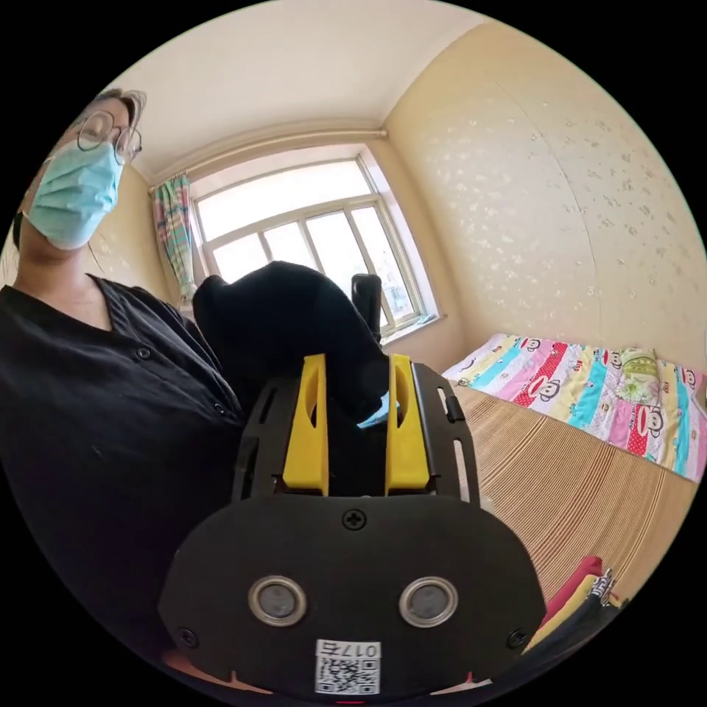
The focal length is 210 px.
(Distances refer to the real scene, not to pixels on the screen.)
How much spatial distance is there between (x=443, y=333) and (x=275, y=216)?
230.5 cm

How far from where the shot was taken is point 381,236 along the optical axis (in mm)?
2208

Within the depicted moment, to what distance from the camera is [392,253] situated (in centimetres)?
227.7

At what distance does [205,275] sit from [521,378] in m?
2.696

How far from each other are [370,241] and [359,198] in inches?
22.23

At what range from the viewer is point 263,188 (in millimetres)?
1709

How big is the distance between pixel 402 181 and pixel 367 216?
60.7 cm

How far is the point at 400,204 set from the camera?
1886 millimetres

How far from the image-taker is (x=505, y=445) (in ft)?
2.725

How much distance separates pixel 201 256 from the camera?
148.9 cm

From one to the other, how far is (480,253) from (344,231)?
1478mm

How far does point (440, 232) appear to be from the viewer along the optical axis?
196.1 cm

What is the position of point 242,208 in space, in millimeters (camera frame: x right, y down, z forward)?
(-1229, -1663, 1699)

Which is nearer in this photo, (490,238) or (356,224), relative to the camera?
(490,238)

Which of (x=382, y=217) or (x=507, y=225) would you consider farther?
(x=382, y=217)

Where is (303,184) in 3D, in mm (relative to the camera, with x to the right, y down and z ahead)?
(-589, -2029, 1823)

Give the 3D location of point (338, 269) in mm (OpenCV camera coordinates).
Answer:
(-180, -999, 2120)

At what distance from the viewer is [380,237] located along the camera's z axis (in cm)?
220.6

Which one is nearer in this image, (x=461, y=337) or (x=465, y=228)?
(x=465, y=228)

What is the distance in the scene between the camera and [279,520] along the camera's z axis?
0.043m

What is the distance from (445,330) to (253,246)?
232.0cm
